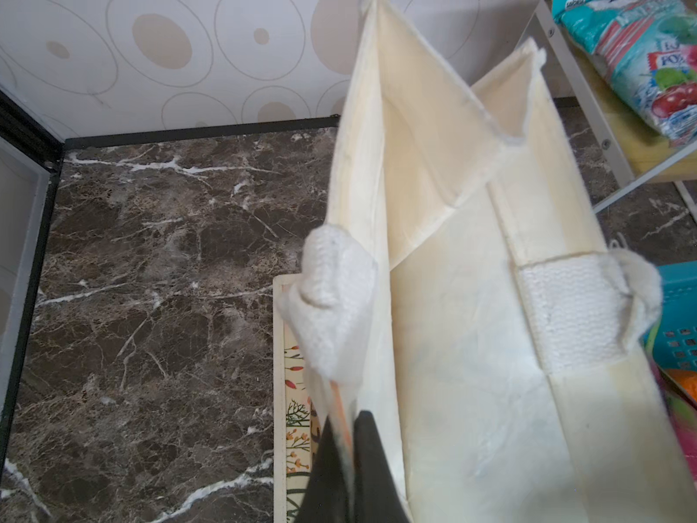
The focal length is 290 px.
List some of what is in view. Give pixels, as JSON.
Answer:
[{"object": "white strap", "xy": [333, 307]}]

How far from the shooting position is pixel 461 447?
125 millimetres

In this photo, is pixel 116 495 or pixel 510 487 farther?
pixel 116 495

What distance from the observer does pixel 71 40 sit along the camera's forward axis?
1.039 feet

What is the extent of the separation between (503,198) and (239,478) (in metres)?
0.319

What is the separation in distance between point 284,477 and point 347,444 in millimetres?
265

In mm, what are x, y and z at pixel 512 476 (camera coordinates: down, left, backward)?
(79, -65, -115)

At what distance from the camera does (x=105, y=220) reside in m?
0.360

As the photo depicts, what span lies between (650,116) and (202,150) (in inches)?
18.50

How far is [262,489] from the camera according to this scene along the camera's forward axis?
27.8cm

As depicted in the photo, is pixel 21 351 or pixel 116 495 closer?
pixel 116 495

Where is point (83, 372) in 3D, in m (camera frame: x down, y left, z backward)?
(0.108, 0.276, -0.303)

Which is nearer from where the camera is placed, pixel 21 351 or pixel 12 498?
pixel 12 498

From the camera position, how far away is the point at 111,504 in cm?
26.7

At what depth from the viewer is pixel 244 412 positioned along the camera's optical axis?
29.9 centimetres

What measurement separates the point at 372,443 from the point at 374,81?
0.109 metres

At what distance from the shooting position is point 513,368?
11.9 centimetres

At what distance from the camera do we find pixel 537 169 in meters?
0.124
